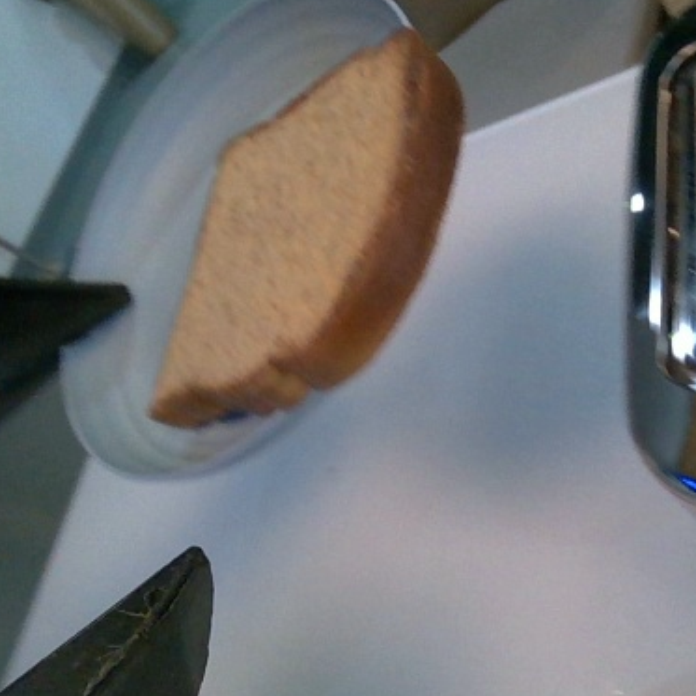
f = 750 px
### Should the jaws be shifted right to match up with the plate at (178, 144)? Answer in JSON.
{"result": false}

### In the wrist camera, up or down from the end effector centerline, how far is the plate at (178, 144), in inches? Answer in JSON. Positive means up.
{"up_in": 0.4}

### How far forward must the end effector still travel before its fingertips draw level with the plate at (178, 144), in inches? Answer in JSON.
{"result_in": 10.4}

